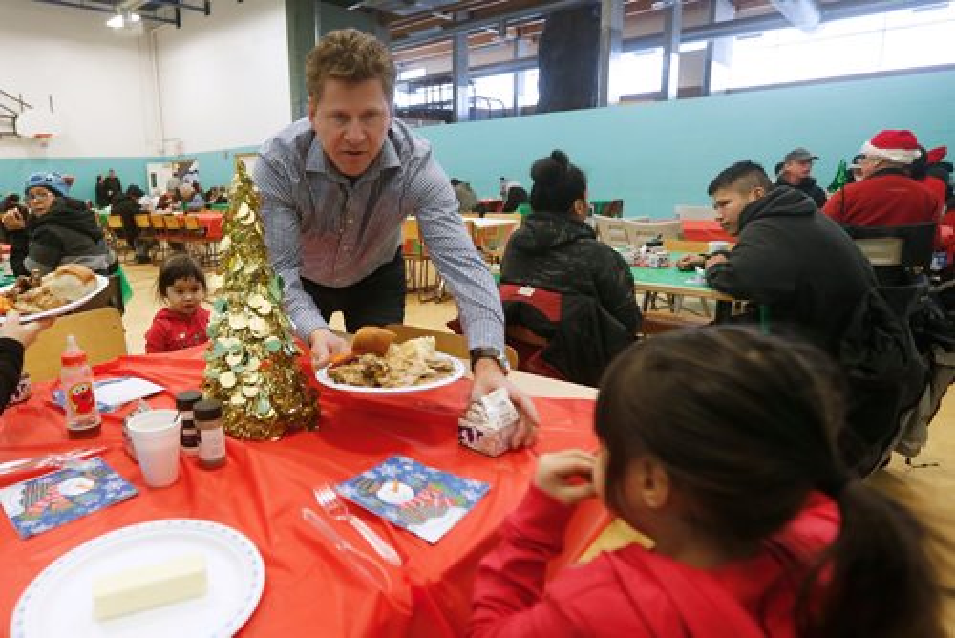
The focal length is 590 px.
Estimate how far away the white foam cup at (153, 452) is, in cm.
97.1
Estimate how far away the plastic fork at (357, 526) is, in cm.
87.9
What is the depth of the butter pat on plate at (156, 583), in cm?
68.8
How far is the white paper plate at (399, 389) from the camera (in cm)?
121.5
